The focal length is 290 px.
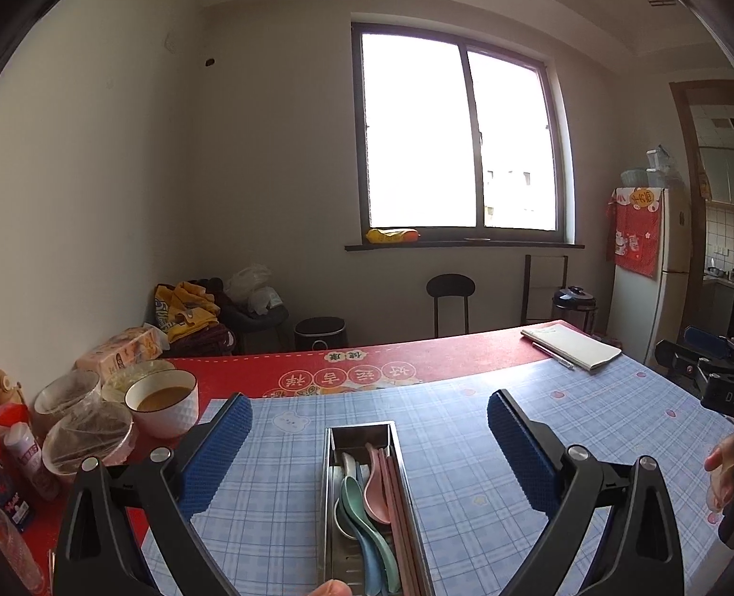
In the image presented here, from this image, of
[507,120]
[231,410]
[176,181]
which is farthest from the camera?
[507,120]

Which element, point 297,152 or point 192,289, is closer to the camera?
point 192,289

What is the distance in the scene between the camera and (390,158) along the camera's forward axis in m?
1.433

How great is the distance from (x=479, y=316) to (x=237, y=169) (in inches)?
57.72

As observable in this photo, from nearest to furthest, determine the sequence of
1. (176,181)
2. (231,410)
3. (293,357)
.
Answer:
1. (231,410)
2. (293,357)
3. (176,181)

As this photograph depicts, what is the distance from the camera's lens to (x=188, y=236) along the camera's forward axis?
1171mm

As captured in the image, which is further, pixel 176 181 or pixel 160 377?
pixel 176 181

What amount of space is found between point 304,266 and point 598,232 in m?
1.913

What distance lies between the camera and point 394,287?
4.708ft

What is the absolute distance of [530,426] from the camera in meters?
0.076

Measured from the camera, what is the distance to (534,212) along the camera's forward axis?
1614 mm

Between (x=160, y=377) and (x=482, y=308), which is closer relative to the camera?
(x=160, y=377)

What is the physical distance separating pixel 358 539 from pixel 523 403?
0.368m

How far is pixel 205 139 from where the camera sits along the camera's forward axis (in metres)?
1.135

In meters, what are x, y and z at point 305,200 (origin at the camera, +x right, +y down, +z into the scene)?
(-0.283, -0.456, 1.293)

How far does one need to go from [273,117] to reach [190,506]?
4.972 feet

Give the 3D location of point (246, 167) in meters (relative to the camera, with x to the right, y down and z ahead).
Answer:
(-0.572, -0.625, 1.212)

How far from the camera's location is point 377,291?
1427 millimetres

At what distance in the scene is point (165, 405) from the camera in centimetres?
41.4

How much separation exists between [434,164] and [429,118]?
0.924ft

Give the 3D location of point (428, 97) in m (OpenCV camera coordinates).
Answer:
(0.349, -1.149, 1.365)

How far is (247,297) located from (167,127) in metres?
0.857

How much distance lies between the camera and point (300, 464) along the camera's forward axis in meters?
0.348
